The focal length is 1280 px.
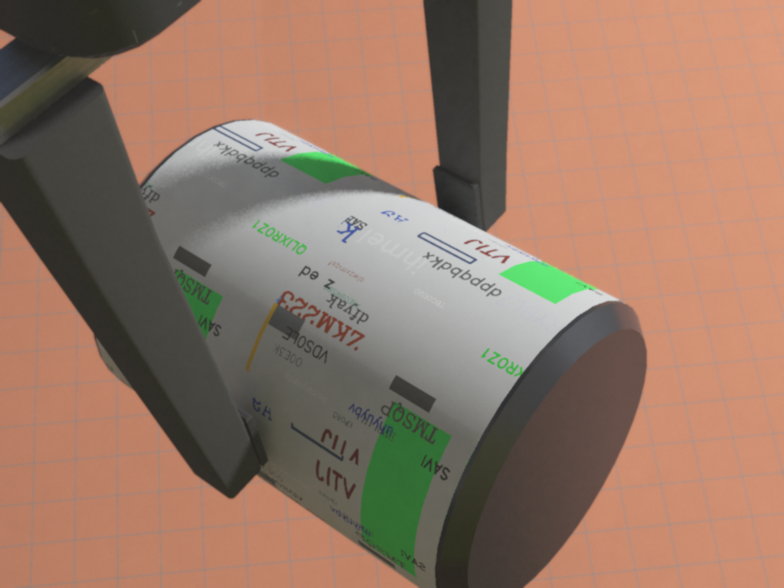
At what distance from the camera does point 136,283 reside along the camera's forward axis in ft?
0.682

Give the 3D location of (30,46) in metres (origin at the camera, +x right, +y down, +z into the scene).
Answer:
(-0.051, -0.035, 0.180)

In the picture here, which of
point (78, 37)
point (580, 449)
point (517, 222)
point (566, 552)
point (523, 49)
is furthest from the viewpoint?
point (523, 49)

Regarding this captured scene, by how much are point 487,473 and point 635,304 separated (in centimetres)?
39.9

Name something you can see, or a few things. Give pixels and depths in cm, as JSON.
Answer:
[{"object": "can", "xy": [397, 356], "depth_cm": 25.0}]

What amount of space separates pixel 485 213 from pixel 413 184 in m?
0.358

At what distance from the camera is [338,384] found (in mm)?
254

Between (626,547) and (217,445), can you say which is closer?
(217,445)

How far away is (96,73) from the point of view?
0.684 metres

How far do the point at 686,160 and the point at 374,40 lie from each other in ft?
0.587

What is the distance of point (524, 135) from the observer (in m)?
0.669

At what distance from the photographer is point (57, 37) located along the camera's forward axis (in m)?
0.170

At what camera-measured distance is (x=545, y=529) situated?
0.278 meters

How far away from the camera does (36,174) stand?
17.8 centimetres

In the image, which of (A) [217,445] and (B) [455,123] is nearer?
(A) [217,445]

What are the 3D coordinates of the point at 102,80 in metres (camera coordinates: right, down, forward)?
(-0.154, -0.114, 0.682)

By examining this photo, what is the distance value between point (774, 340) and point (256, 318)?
411 millimetres

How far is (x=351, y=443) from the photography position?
0.253m
